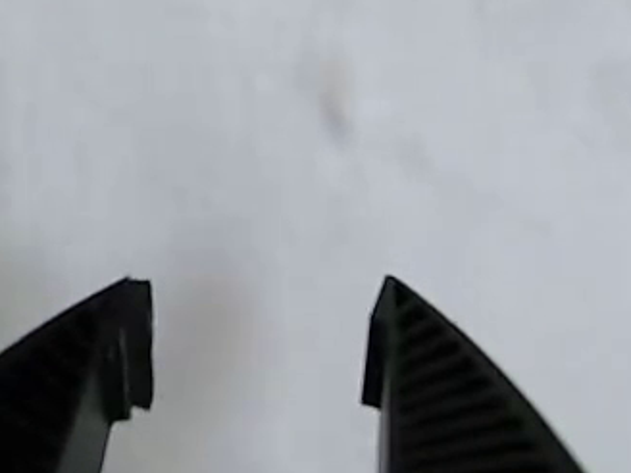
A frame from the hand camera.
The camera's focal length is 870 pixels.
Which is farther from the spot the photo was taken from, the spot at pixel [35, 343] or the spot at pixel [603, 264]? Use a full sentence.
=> Between the spot at pixel [35, 343] and the spot at pixel [603, 264], the more distant from the lens is the spot at pixel [603, 264].
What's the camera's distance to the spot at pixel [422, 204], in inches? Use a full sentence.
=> Seen from the camera, the spot at pixel [422, 204] lies at a depth of 7.3 inches.
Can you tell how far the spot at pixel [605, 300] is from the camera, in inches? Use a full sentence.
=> From where the picture was taken, the spot at pixel [605, 300] is about 7.0 inches away.
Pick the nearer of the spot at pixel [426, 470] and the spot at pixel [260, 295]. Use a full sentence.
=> Looking at the spot at pixel [426, 470] and the spot at pixel [260, 295], the camera sits closer to the spot at pixel [426, 470].
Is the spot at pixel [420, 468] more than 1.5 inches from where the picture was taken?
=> Yes
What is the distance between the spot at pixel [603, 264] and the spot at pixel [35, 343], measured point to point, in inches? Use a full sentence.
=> The estimated distance from the spot at pixel [35, 343] to the spot at pixel [603, 264] is 4.4 inches.
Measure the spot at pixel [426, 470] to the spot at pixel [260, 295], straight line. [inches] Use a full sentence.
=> The 3D distance between the spot at pixel [426, 470] and the spot at pixel [260, 295] comes to 3.7 inches.
